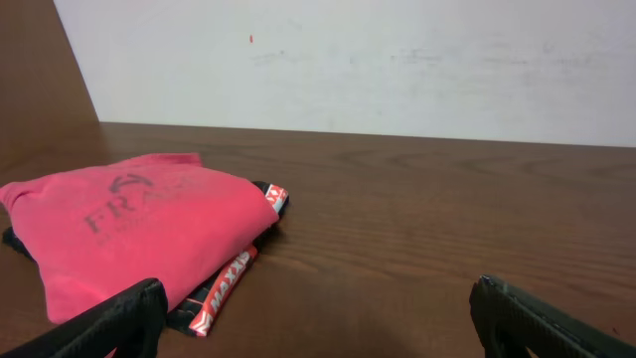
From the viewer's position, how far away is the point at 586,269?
32.6 centimetres

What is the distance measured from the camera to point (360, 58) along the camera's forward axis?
1.788 feet

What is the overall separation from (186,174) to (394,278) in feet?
0.768

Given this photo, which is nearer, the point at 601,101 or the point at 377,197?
the point at 377,197

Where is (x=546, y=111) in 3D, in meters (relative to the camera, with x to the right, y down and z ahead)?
(0.388, -0.117, 0.550)

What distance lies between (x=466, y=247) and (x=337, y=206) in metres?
0.159

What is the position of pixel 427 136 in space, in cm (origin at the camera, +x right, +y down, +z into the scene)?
(19.9, -8.0, 60.0)

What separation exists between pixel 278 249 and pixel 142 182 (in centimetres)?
15.2

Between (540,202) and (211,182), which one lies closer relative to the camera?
(211,182)

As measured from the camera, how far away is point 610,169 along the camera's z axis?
498 mm

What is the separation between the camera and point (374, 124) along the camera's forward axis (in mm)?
601

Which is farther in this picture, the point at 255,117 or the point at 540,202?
the point at 255,117

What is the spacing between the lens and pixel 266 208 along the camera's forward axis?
305mm

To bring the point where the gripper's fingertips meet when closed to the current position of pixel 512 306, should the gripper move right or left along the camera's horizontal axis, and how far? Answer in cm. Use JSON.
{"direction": "right", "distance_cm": 4.7}

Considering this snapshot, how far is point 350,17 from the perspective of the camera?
0.516 m

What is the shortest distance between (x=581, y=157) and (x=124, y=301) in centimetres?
66.9

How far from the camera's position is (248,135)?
61.5 cm

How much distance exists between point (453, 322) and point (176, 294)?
0.233 metres

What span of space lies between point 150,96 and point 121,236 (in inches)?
18.27

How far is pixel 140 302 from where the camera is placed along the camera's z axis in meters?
0.082

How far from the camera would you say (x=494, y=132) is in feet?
1.905

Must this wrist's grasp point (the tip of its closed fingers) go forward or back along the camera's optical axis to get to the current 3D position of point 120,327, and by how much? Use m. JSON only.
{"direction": "back", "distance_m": 0.021}

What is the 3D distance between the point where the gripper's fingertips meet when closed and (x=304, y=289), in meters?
0.224

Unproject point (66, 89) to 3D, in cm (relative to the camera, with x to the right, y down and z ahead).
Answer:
(-49.3, -17.4, 61.8)

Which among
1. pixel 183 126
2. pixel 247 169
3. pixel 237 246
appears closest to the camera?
pixel 237 246

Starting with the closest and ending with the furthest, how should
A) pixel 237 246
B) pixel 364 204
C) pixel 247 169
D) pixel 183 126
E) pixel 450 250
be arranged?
pixel 237 246
pixel 450 250
pixel 364 204
pixel 247 169
pixel 183 126

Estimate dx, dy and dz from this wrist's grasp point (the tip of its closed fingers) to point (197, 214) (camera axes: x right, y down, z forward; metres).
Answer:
(-0.105, -0.004, 0.181)
